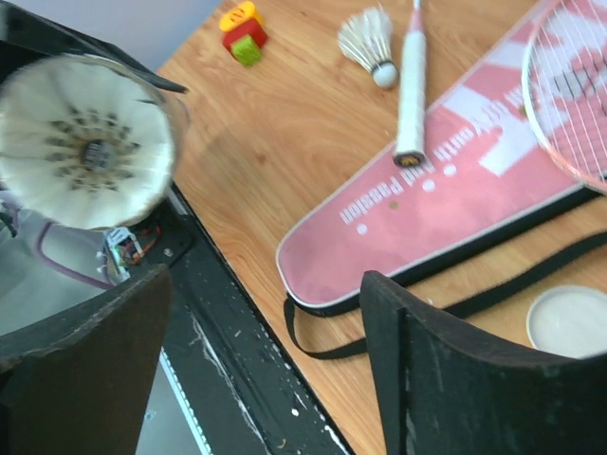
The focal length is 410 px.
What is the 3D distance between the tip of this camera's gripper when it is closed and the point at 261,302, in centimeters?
30.7

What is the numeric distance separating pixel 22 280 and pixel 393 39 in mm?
690

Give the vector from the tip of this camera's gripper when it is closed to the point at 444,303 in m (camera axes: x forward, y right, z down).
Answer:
(0.218, 0.138, 0.050)

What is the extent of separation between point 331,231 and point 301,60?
0.277 m

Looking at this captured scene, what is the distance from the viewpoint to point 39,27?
23.1 cm

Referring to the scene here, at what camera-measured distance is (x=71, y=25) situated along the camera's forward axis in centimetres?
62.8

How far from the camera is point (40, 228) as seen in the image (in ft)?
2.280

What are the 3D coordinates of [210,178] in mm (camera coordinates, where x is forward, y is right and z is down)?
(556, -129, -67)

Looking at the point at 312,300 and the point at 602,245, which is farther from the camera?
the point at 312,300

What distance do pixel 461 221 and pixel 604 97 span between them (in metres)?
0.157

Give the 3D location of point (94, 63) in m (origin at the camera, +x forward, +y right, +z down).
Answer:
(0.225, -0.120, -0.094)

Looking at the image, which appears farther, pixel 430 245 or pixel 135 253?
pixel 135 253

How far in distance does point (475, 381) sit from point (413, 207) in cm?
35.0

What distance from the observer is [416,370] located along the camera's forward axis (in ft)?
0.287

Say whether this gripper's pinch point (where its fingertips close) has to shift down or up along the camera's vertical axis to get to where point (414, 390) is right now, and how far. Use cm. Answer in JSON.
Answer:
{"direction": "down", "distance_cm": 1.8}

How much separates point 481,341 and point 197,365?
1.373 ft

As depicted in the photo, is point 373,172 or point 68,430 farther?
point 373,172

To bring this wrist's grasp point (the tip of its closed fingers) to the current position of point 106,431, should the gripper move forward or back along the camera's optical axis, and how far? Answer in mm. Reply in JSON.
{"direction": "back", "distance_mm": 54}

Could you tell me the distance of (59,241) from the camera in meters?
0.656

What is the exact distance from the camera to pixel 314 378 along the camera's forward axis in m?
0.390

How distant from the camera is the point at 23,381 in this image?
0.210 feet

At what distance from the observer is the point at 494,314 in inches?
13.62

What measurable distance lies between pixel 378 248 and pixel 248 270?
15.7 cm

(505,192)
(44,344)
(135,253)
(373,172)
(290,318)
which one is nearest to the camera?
(44,344)

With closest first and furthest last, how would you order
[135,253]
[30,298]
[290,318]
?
[290,318] < [135,253] < [30,298]

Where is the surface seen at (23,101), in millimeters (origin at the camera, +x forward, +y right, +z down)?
(223, -161, -72)

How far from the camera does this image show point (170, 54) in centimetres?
74.5
